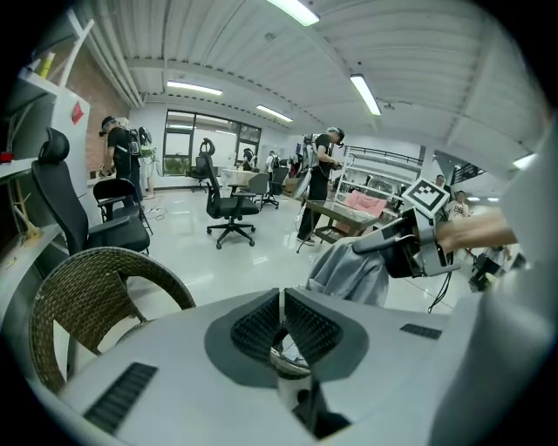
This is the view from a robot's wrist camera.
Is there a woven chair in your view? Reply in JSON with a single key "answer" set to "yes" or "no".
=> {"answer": "yes"}
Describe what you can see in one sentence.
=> A fisheye view of a bright workshop-like room with a white ceiling, several chairs, and people wearing backpack-like gear, with a gripper in the foreground above a pale table and a bunched grey cloth nearby.
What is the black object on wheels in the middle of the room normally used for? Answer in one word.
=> Sitting
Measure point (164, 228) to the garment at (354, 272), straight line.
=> 7.0 ft.
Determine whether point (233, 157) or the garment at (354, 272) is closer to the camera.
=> The garment at (354, 272).
